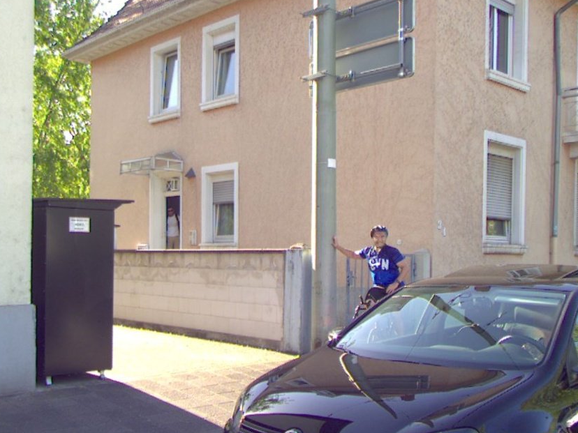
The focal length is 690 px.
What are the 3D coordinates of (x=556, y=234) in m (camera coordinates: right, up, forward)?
(5.75, -0.42, 15.96)

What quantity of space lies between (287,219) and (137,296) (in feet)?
12.5

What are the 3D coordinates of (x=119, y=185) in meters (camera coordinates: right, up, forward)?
(-4.85, 0.86, 19.44)

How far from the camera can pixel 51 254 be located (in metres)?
7.15

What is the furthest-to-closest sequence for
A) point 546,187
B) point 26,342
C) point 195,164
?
1. point 195,164
2. point 546,187
3. point 26,342

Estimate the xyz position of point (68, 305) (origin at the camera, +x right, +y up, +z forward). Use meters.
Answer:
(-2.39, -0.92, 7.23)

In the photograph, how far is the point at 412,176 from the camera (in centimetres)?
1288

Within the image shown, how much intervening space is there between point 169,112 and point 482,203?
8171mm

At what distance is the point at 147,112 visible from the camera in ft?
61.0

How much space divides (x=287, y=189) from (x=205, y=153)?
9.47 feet

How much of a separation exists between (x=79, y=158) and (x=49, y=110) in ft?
7.66

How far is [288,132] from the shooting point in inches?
590

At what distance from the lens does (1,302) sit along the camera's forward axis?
6.63 metres

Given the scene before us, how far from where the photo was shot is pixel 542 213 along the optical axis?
610 inches

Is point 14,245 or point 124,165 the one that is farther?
point 124,165

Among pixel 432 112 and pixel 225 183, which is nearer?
pixel 432 112

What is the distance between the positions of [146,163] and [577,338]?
50.6 ft

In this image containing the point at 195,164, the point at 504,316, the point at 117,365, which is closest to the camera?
the point at 504,316

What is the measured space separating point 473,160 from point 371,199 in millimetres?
1983

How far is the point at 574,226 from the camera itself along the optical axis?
54.9ft

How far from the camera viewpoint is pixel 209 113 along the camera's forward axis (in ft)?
55.1

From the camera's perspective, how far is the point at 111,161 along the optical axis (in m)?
19.8

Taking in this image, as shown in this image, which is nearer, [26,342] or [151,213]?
[26,342]
